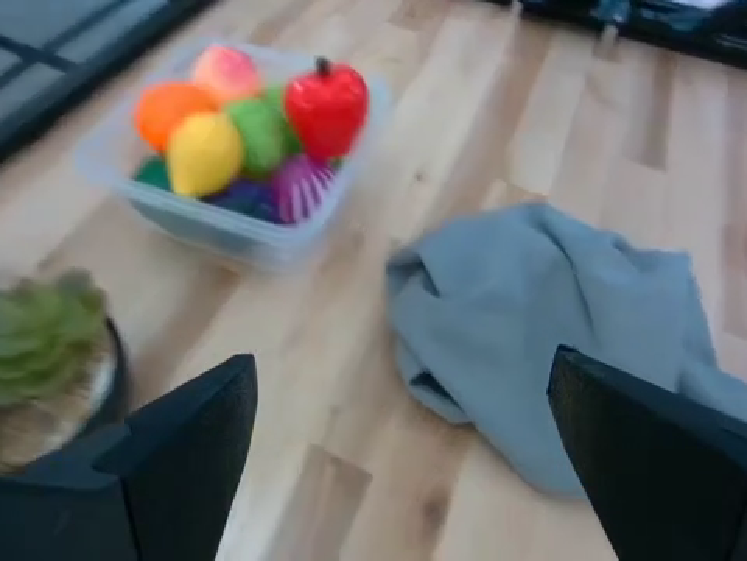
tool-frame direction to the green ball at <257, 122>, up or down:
up
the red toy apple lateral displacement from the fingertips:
2.8 cm to the left
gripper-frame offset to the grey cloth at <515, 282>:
8.4 cm to the right / 4.4 cm down / 18.1 cm forward
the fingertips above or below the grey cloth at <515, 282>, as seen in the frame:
below
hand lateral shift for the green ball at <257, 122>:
7.4 cm to the left
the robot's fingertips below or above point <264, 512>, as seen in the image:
above
